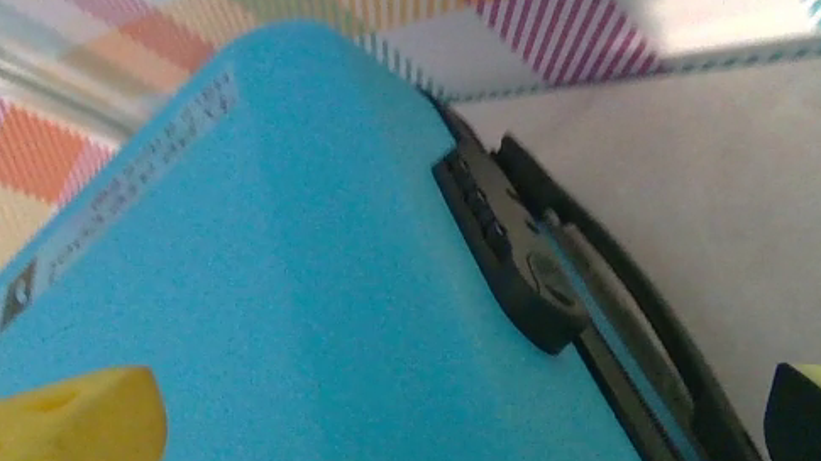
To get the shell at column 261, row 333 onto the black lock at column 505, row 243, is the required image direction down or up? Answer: up
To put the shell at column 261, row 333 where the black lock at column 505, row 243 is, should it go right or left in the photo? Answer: right
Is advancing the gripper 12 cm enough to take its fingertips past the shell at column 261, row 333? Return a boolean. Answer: true
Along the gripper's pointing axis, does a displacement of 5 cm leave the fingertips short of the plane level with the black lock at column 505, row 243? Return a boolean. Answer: true
